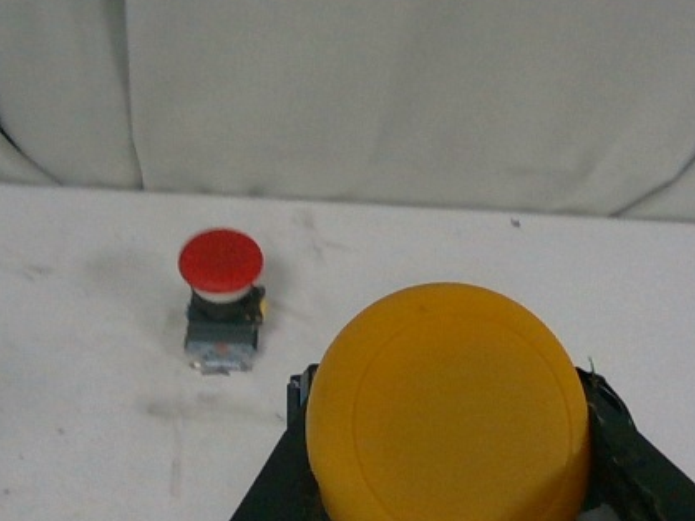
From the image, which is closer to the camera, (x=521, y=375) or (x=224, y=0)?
(x=521, y=375)

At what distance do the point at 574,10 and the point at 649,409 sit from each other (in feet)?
0.739

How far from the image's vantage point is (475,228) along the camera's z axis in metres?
0.449

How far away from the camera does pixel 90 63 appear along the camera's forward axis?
33.0 cm

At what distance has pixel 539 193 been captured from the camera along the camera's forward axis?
439 millimetres

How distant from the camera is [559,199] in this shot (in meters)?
0.445

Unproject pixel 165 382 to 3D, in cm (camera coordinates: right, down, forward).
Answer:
(-9.4, 6.3, 34.5)

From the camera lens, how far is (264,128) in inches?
14.80

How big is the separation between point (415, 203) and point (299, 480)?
1.240 feet

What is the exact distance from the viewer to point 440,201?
1.456 ft

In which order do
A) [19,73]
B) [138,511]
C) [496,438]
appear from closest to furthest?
1. [496,438]
2. [138,511]
3. [19,73]

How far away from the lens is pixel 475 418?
0.081 metres

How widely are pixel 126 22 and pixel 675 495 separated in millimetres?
306

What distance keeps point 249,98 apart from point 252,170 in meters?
0.063

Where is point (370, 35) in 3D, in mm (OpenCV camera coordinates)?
(12, -112, 325)

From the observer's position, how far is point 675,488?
73 mm

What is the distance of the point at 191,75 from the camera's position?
0.338m

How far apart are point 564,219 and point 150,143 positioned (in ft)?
0.934

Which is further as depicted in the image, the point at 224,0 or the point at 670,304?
the point at 670,304

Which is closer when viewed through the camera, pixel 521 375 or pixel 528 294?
pixel 521 375

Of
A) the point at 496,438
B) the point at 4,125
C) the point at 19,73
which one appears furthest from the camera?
the point at 4,125

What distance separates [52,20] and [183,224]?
0.145 metres

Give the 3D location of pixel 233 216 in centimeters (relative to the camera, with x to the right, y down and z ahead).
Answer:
(-7.3, -2.8, 42.6)
